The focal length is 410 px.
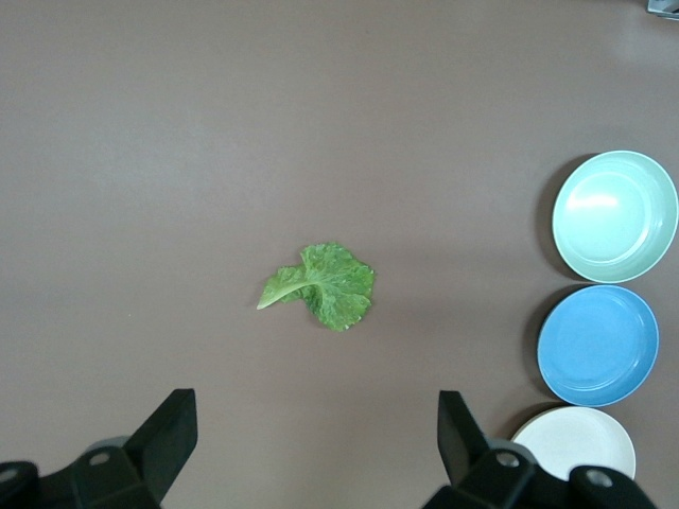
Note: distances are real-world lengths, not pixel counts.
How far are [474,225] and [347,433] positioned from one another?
0.383 meters

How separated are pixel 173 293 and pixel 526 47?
63.1 centimetres

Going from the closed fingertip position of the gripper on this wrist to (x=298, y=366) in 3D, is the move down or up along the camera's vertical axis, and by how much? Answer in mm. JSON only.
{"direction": "down", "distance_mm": 103}

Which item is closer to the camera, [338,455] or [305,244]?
[305,244]

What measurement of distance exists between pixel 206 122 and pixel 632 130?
637 millimetres

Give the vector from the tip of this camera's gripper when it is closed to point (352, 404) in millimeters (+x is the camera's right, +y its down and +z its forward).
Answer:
(26, 168, 484)

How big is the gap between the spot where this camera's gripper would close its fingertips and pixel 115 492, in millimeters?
87

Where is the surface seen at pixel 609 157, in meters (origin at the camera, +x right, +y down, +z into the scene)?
(0.394, -0.150, 0.603)

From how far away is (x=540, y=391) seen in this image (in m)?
0.670

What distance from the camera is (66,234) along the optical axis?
58.2 centimetres

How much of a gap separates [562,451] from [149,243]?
0.736 m

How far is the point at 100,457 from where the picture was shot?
104 millimetres

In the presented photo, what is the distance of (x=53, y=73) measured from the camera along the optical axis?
0.553 metres

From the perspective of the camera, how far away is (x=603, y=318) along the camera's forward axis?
651 mm

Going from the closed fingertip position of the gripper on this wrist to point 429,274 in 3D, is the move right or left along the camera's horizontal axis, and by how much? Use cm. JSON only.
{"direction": "right", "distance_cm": 14.2}

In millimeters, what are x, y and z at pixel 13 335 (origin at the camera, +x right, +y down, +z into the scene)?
(-481, 112, 595)

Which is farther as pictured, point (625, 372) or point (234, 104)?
point (625, 372)

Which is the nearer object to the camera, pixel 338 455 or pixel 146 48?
pixel 146 48

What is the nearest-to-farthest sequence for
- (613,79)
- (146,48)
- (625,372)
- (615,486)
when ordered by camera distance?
(615,486)
(146,48)
(613,79)
(625,372)

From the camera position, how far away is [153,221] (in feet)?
1.931

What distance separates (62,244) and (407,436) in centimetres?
59.9

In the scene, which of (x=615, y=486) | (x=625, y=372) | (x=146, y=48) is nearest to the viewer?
(x=615, y=486)

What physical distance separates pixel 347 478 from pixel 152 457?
627 millimetres

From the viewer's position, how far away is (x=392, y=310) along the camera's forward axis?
2.078ft

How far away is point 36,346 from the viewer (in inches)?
23.61

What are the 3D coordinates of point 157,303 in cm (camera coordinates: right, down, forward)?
(-27.4, 6.6, 60.5)

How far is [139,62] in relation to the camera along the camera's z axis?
22.00 inches
